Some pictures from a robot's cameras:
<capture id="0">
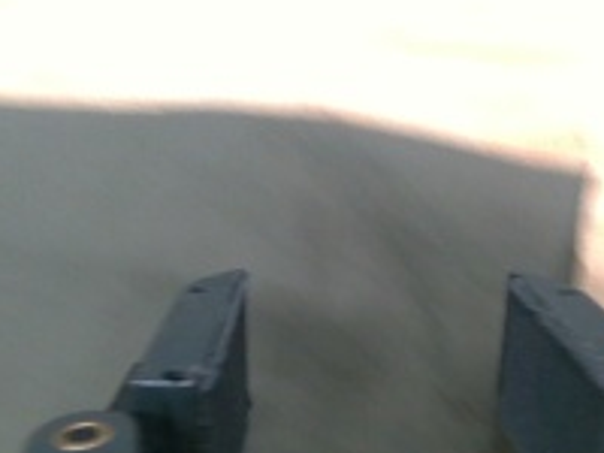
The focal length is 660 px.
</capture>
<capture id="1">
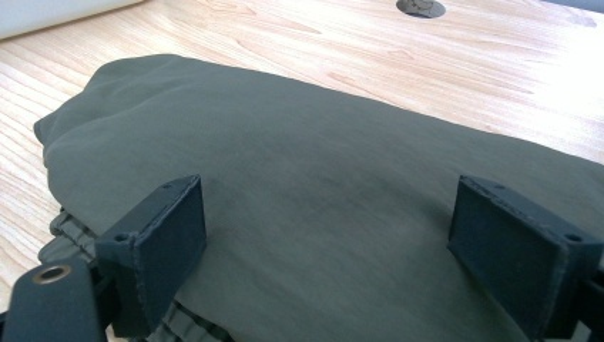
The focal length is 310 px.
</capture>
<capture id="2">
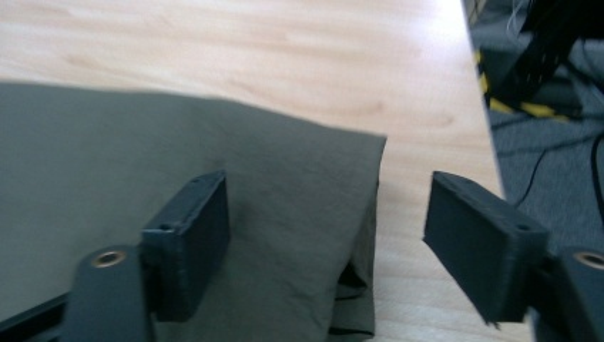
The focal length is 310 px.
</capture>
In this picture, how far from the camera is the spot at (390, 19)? 250 millimeters
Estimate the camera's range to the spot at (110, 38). 226 millimeters
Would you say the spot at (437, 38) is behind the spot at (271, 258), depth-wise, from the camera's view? yes
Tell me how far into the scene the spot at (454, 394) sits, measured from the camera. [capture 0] 146 millimeters
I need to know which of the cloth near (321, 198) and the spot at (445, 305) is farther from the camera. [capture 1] the cloth near (321, 198)
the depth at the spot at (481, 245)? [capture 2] 72 millimeters
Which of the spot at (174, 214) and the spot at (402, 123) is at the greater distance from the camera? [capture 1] the spot at (402, 123)
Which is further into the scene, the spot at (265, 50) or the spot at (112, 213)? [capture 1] the spot at (265, 50)
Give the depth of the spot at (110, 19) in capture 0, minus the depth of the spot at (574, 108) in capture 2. -778 millimeters
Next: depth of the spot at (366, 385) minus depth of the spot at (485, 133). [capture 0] -72 millimeters
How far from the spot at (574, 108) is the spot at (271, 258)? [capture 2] 1400 millimeters
